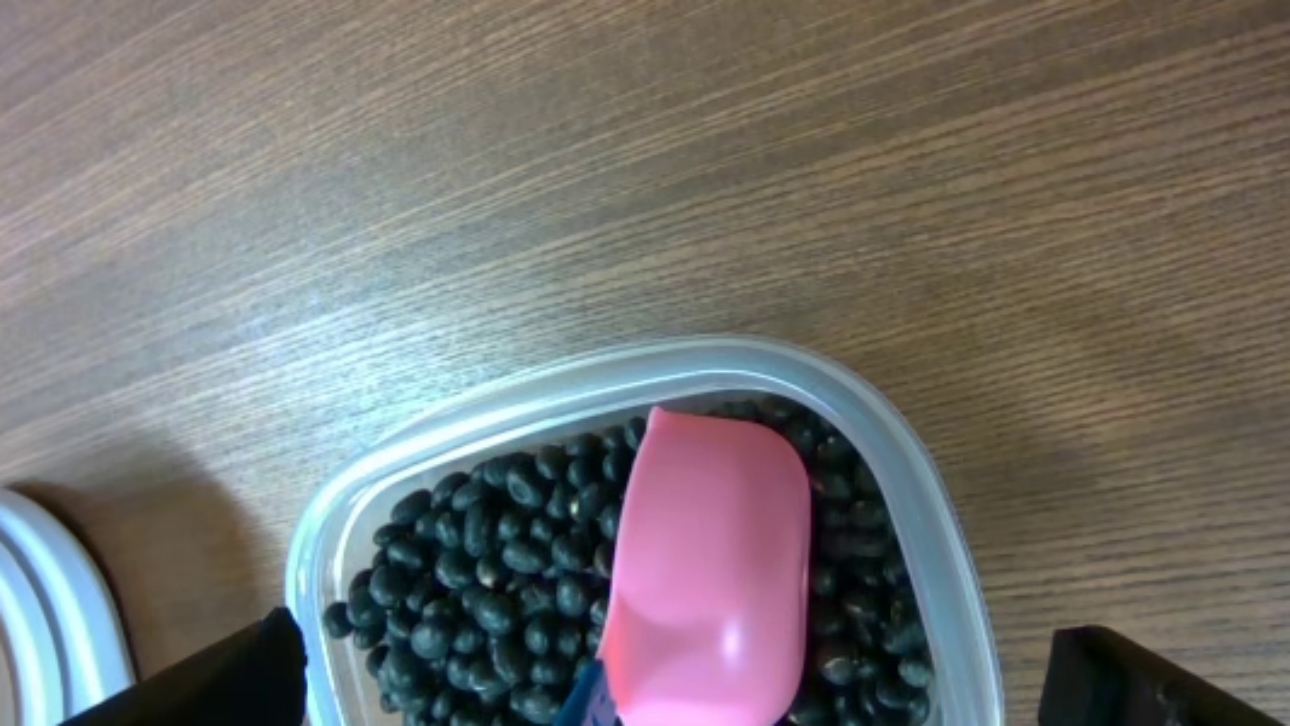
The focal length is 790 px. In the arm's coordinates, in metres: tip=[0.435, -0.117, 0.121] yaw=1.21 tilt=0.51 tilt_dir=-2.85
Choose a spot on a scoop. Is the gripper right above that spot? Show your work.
Scoop: pixel (700, 574)
Spot straight below the gripper: (804, 524)
Gap right in the picture ≈ -0.017 m
Gap up in the picture ≈ -0.009 m
Picture right, in the arm's axes = (cos(yaw), sin(yaw)) = (cos(1.21), sin(1.21)) = (0.353, 0.936)
Picture up, in the arm's axes = (-sin(yaw), cos(yaw)) = (-0.936, 0.353)
Move = gap right * picture right + gap up * picture up = -0.017 * (0.353, 0.936) + (-0.009) * (-0.936, 0.353) = (0.002, -0.019) m
Goal = tip + move = (0.435, -0.117) + (0.002, -0.019) = (0.437, -0.136) m
Distance to move = sqrt(0.002^2 + (-0.019)^2) = 0.019 m
Lined up (within 0.02 m)? 0.019 < 0.02, so yes
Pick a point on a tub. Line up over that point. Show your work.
Tub: pixel (937, 548)
Spot straight below the gripper: (804, 524)
Gap right in the picture ≈ 0.028 m
Gap up in the picture ≈ 0.001 m
Picture right, in the arm's axes = (cos(yaw), sin(yaw)) = (cos(1.21), sin(1.21)) = (0.353, 0.936)
Picture up, in the arm's axes = (-sin(yaw), cos(yaw)) = (-0.936, 0.353)
Move = gap right * picture right + gap up * picture up = 0.028 * (0.353, 0.936) + 0.001 * (-0.936, 0.353) = (0.009, 0.027) m
Goal = tip + move = (0.435, -0.117) + (0.009, 0.027) = (0.444, -0.090) m
Distance to move = sqrt(0.009^2 + 0.027^2) = 0.028 m
Lined up already (within 0.02 m)? 0.028 >= 0.02, so no
